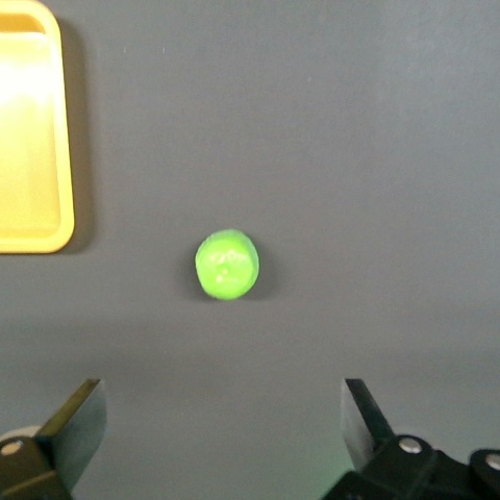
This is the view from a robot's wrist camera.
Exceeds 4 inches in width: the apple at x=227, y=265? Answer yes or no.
no
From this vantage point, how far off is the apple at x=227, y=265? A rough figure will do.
42 centimeters.
